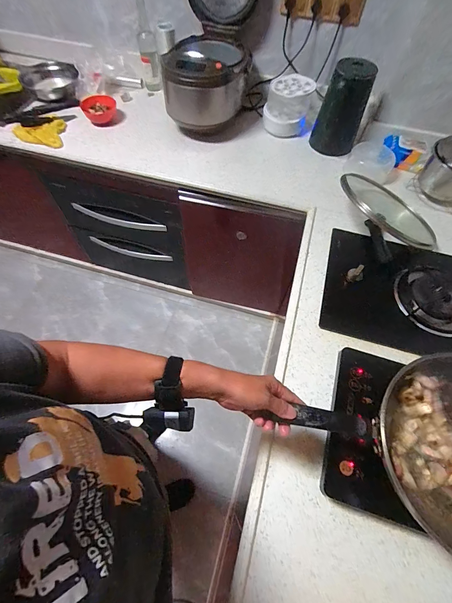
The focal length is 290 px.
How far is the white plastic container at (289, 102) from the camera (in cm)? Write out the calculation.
Opposite edges: (297, 73), (276, 137)
Real size ≈ 24.1 cm
Size in the image = √((297 − 276)² + (137 − 73)²) = 67 px
Depth = focal length × real size ÷ size in the image = 290 × 24.1 ÷ 67 = 104.3 cm
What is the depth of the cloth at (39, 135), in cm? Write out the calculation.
Opposite edges: (11, 130), (62, 139)
Real size ≈ 17.8 cm
Size in the image = √((62 − 11)² + (139 − 130)²) = 52 px
Depth = focal length × real size ÷ size in the image = 290 × 17.8 ÷ 52 = 99.3 cm
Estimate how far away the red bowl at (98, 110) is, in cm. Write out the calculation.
Opposite edges: (79, 107), (116, 107)
Real size ≈ 13.3 cm
Size in the image = 116 − 79 = 37 px
Depth = focal length × real size ÷ size in the image = 290 × 13.3 ÷ 37 = 104.2 cm
